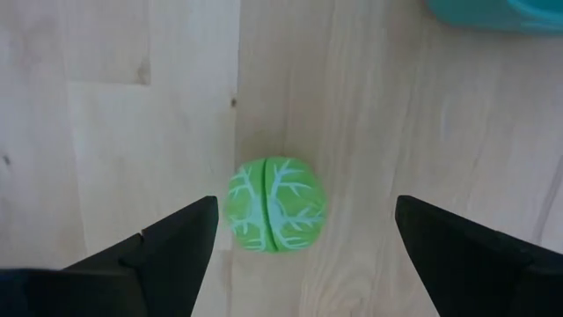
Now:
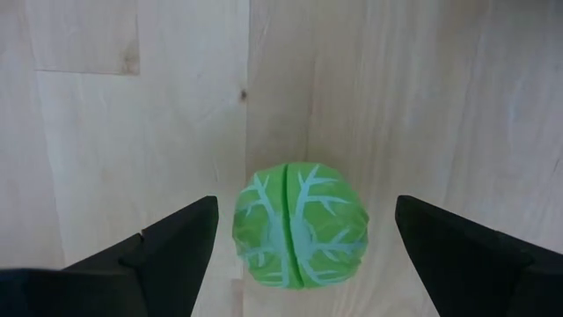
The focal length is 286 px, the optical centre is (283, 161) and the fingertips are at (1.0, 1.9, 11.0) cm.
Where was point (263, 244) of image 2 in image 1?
[246, 217]
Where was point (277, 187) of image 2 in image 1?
[258, 175]
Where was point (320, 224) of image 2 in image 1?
[289, 203]
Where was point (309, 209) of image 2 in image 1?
[281, 192]
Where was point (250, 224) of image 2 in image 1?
[237, 203]
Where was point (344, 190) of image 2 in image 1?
[308, 178]
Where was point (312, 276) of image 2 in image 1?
[283, 242]
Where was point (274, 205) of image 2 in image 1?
[255, 189]
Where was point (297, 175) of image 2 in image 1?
[273, 167]
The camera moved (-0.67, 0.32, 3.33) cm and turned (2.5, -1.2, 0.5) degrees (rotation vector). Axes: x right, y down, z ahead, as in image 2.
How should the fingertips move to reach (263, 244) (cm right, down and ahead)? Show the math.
Match in image 1: (246, 217)
Lens distortion: small
Without the rotation = (246, 217) rotated by (-2.5, 1.2, -0.5) degrees = (252, 230)
Disparity in y = 230 - 244 = -14 px
Pixels from centre = 230 - 161 = 69 px
Depth = (focal length * move down - pixels from centre * move ahead) / disparity = (286 * 0.32 - 69 * 3.33) / (-14) = (91.52 - 229.77) / (-14) = -138.25 / (-14) = 9.9 cm
Right of the camera = (x - centre x) * depth / focal length = (263 - 283) * 9.9 / 286 = -0.7 cm
Down from the camera = (y - centre y) * depth / focal length = (244 - 161) * 9.9 / 286 = 2.9 cm
Offset = (right, down, depth) - fingertips = (-0.7, 2.9, 9.9) - (1.0, 1.9, 11.0) = (-1.7, 1.0, -1.1) cm
Would the fingertips close on that exact spot? yes
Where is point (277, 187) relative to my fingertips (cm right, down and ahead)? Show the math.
Match in image 1: (258, 175)
Lens distortion: small
Without the rotation = (258, 175) rotated by (-2.5, 1.2, -0.5) degrees = (264, 188)
Disparity in x = 264 - 277 = -13 px
Pixels from centre = 264 - 283 = -19 px
Depth = (focal length * move right - pixels from centre * move ahead) / disparity = (286 * (-0.67) - (-19) * 3.33) / (-13) = (-191.62 - (-63.27)) / (-13) = -128.35 / (-13) = 9.9 cm
Right of the camera = (x - centre x) * depth / focal length = (277 - 283) * 9.9 / 286 = -0.2 cm
Down from the camera = (y - centre y) * depth / focal length = (187 - 161) * 9.9 / 286 = 0.9 cm
Offset = (right, down, depth) - fingertips = (-0.2, 0.9, 9.9) - (1.0, 1.9, 11.0) = (-1.2, -1.0, -1.1) cm
Would the fingertips close on that exact spot? maybe
